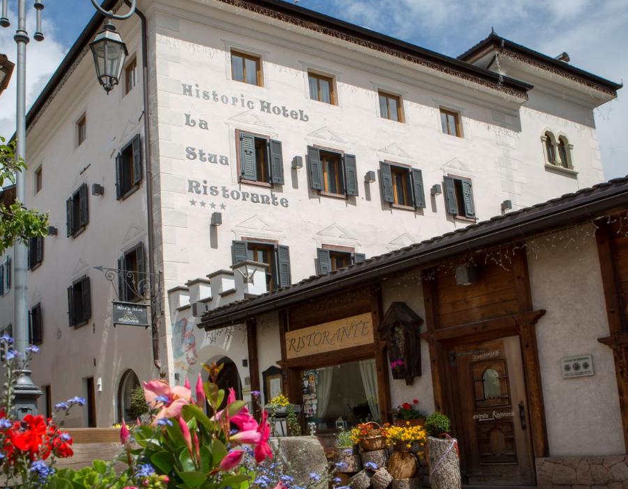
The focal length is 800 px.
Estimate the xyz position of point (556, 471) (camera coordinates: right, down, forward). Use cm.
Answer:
(310, 291, 1040)

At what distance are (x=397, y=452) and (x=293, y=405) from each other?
10.9ft

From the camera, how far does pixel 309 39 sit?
21.5m

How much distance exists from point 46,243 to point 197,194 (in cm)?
952

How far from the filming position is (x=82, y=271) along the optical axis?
22341 mm

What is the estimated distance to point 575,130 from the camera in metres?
28.5

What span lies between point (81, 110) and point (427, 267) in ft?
48.5

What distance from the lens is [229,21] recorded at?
20127 millimetres

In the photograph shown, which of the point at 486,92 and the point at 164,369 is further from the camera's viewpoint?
the point at 486,92

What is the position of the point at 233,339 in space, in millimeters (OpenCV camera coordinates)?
(-1656, 1947, 16405)

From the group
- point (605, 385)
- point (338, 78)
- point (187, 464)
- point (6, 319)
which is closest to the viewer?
point (187, 464)

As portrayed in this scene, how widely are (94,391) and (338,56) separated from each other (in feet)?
37.1

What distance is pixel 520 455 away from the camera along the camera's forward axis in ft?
37.0

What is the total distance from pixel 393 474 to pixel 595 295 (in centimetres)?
368

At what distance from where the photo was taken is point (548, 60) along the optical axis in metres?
27.3

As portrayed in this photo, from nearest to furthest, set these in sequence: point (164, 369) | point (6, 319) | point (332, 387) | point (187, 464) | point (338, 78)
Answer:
point (187, 464) < point (332, 387) < point (164, 369) < point (338, 78) < point (6, 319)

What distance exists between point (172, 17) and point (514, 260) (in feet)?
38.2

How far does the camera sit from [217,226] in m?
18.5

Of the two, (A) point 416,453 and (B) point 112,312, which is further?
(B) point 112,312

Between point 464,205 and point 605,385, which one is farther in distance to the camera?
point 464,205

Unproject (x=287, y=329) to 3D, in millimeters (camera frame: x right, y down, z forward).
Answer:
(-501, 1610, 15154)

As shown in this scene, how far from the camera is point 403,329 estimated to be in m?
12.5

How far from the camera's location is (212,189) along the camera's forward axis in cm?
1874
